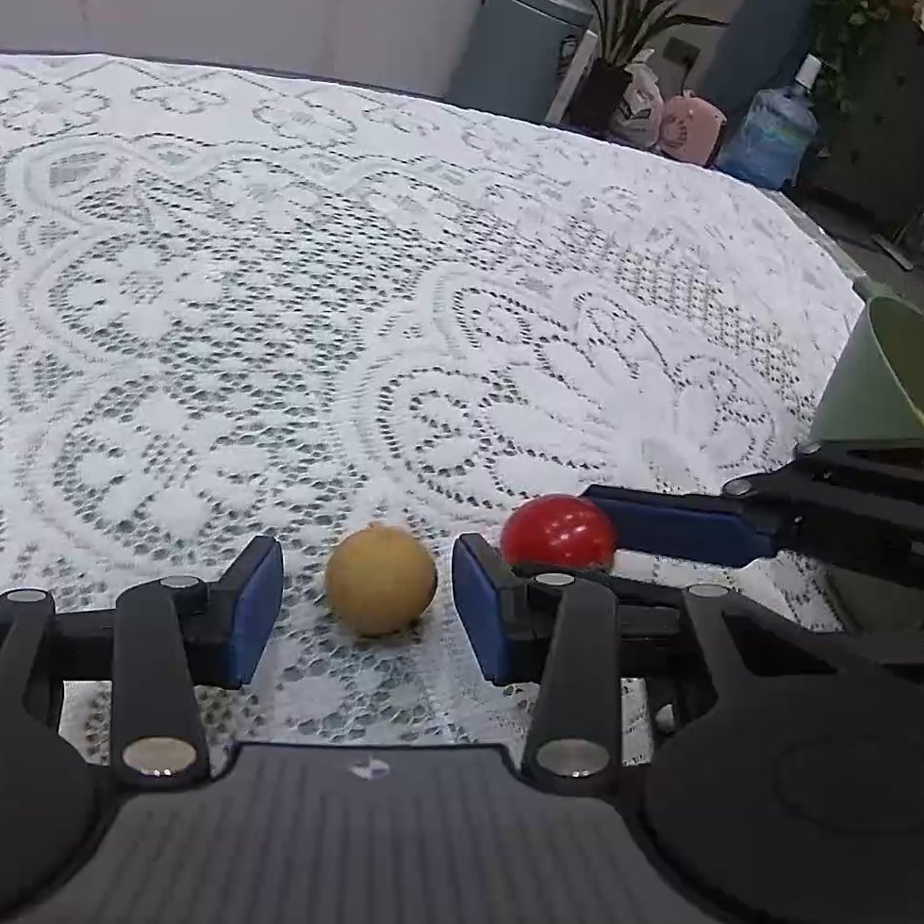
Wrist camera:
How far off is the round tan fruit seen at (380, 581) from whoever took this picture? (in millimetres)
Depth: 157 mm.
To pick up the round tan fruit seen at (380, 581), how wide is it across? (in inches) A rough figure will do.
Around 1 in, I'd say.
